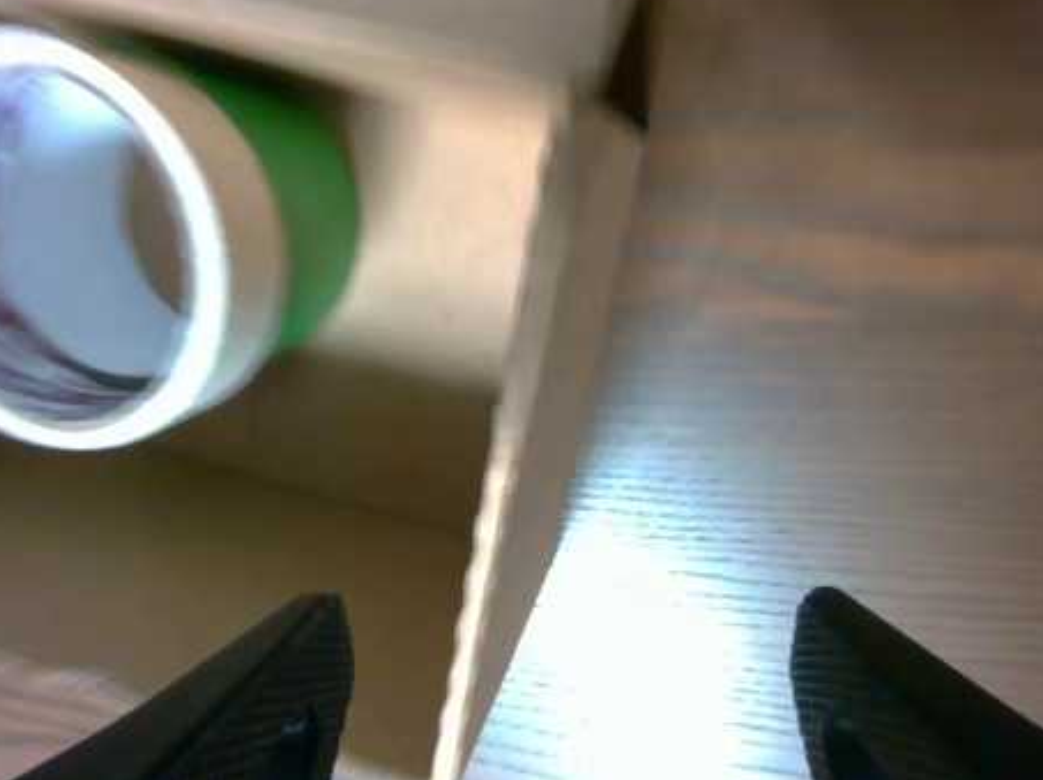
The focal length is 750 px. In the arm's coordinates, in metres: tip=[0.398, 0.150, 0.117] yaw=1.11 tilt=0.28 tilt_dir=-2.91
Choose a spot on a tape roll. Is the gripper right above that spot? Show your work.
Tape roll: at (10, 123)
Spot straight below the gripper: (650, 403)
Offset right in the picture: about -0.156 m
Offset up in the picture: about 0.076 m
Picture right, in the arm's axes = (cos(yaw), sin(yaw)) = (cos(1.11), sin(1.11)) = (0.445, 0.896)
Picture up, in the arm's axes = (-sin(yaw), cos(yaw)) = (-0.896, 0.445)
Move = offset right * picture right + offset up * picture up = -0.156 * (0.445, 0.896) + 0.076 * (-0.896, 0.445) = (-0.138, -0.106) m
Goal = tip + move = (0.398, 0.150) + (-0.138, -0.106) = (0.260, 0.044) m
Distance to move = sqrt((-0.138)^2 + (-0.106)^2) = 0.174 m
Lined up (within 0.02 m)? 0.174 >= 0.02, so no
